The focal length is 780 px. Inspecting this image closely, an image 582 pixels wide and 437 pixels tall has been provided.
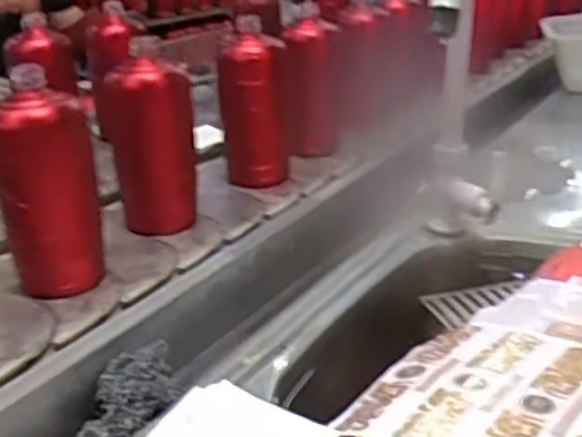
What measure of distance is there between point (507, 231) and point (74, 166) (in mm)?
450

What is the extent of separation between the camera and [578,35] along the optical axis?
1434 mm

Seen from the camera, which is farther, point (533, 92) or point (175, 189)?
point (533, 92)

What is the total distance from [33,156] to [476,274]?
1.536ft

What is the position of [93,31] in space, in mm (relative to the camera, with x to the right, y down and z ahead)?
(-255, -242, 1007)

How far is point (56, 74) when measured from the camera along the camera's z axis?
0.95m

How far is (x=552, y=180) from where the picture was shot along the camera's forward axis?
3.573ft

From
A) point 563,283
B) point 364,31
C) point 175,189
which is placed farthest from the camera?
point 364,31

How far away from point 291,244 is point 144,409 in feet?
0.94

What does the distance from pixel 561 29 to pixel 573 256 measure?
85.1cm

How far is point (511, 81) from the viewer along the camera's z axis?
4.953 ft

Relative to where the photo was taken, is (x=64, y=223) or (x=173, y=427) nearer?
(x=173, y=427)

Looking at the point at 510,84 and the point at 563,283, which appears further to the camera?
the point at 510,84

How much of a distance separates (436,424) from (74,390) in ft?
0.80

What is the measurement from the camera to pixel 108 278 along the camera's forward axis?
0.69m

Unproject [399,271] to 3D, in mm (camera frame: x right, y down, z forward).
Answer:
(112, 55, 807)

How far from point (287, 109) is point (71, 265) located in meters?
0.45

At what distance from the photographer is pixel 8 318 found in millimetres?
625

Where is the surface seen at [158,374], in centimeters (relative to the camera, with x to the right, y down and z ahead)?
(-9.5, 11.1, 55.9)

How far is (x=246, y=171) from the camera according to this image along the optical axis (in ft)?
2.97

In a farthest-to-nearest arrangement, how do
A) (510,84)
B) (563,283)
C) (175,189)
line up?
1. (510,84)
2. (175,189)
3. (563,283)

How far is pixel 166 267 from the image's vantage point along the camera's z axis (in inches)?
27.79

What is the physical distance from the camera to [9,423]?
49.9 centimetres
